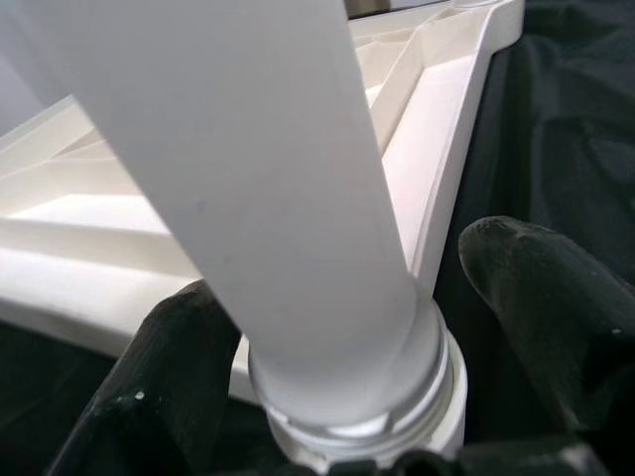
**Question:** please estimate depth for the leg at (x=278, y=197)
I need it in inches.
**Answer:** Roughly 2 in

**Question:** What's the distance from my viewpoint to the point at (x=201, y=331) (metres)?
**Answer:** Roughly 0.07 m

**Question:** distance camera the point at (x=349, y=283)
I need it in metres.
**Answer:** Roughly 0.06 m

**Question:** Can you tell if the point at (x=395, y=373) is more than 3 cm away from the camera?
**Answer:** Yep

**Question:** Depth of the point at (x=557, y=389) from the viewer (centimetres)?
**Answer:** Roughly 7 cm

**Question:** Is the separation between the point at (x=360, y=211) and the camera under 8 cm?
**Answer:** Yep

